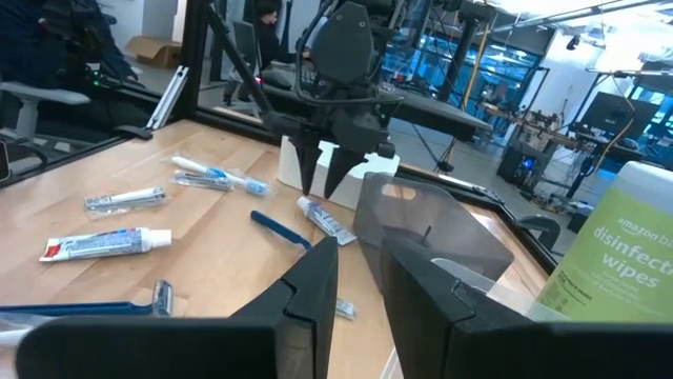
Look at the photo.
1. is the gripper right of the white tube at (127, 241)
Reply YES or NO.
YES
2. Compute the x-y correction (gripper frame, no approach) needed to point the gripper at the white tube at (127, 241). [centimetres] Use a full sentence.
To center the white tube at (127, 241) on the tool axis, the gripper moves 20.6 centimetres to the left and 10.2 centimetres down.
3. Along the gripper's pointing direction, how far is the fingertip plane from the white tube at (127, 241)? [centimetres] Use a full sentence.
The forward distance from the fingertips along the gripper's pointing direction to the white tube at (127, 241) is 18.9 centimetres.
